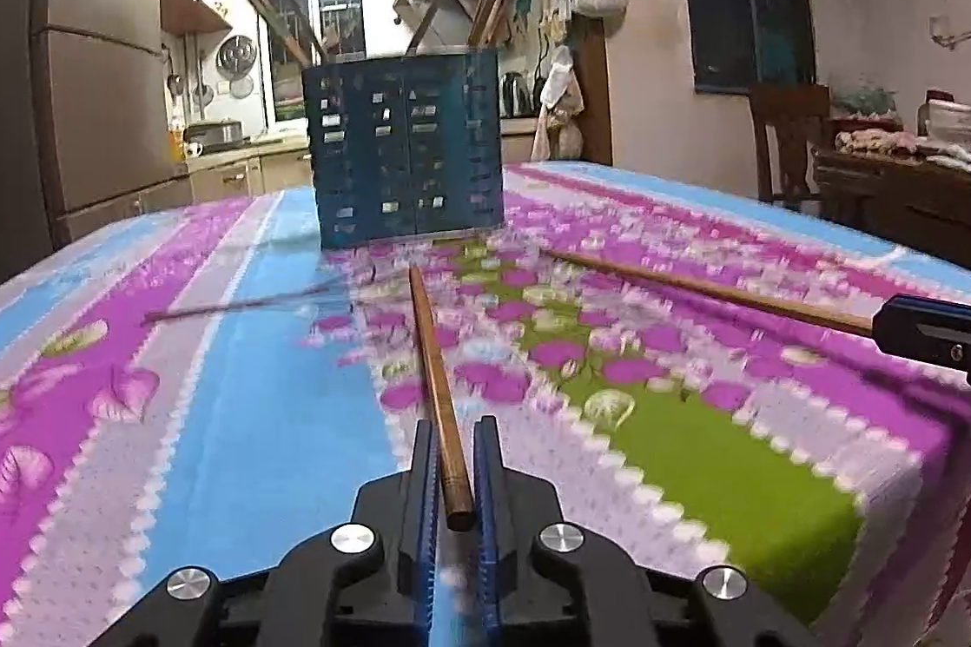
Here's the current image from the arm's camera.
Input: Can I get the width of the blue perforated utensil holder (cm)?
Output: about 14.1 cm
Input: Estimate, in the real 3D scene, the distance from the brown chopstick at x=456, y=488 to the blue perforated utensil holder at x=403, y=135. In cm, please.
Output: about 30.1 cm
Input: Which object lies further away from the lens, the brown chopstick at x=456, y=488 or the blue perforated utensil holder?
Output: the blue perforated utensil holder
